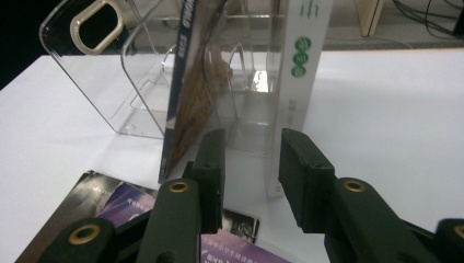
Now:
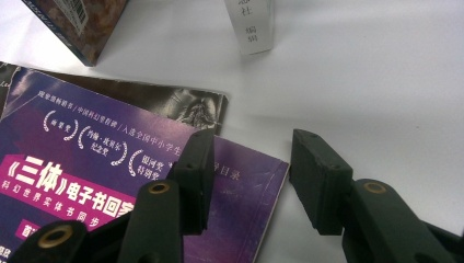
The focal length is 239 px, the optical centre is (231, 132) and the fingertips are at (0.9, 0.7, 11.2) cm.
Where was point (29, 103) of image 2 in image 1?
[119, 206]
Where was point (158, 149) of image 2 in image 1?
[219, 251]
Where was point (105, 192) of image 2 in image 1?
out of view
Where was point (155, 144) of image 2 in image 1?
[217, 247]
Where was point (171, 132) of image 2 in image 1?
[228, 240]
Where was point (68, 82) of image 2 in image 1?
[150, 195]
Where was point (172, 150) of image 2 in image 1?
[228, 252]
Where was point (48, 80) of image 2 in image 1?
[136, 192]
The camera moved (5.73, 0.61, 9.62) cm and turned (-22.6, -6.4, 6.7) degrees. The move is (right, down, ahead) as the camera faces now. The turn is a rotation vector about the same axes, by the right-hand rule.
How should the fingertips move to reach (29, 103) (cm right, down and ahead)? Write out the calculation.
Same point in image 1: (119, 206)
Lens distortion: small
Without the rotation = (119, 206) rotated by (22.6, 6.4, -6.7) degrees = (158, 118)
Parallax in x = 158 - 29 = 129 px
Pixels from centre = 158 - 231 = -73 px
Depth = (focal length × move right - pixels from centre × move ahead) / parallax = (239 × 5.73 - (-73) × 9.62) / 129 = (1369.47 - (-702.26)) / 129 = 2071.73 / 129 = 16.1 cm
Right of the camera ≈ -13.9 cm
Down from the camera ≈ -1.9 cm
From the fingertips = (right, down, depth) - fingertips = (-13.9, -1.9, 16.1) - (0.9, 0.7, 11.2) = (-14.8, -2.6, 4.9) cm
If I closed now, would that point be between the fingertips? no
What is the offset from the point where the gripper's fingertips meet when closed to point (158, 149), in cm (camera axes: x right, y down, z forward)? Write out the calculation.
Same point in image 1: (219, 251)
Lens distortion: small
Without the rotation = (219, 251) rotated by (22.6, 6.4, -6.7) degrees = (253, 147)
Parallax in x = 253 - 158 = 95 px
Pixels from centre = 253 - 231 = 22 px
Depth = (focal length × move right - pixels from centre × move ahead) / parallax = (239 × 5.73 - 22 × 9.62) / 95 = (1369.47 - 211.64) / 95 = 1157.83 / 95 = 12.2 cm
Right of the camera = (x - centre x) × depth / focal length = (158 - 231) × 12.2 / 239 = -3.7 cm
Down from the camera = (y - centre y) × depth / focal length = (149 - 132) × 12.2 / 239 = 0.9 cm
From the fingertips = (right, down, depth) - fingertips = (-3.7, 0.9, 12.2) - (0.9, 0.7, 11.2) = (-4.6, 0.2, 1.0) cm
If I closed now, would that point be between the fingertips? maybe
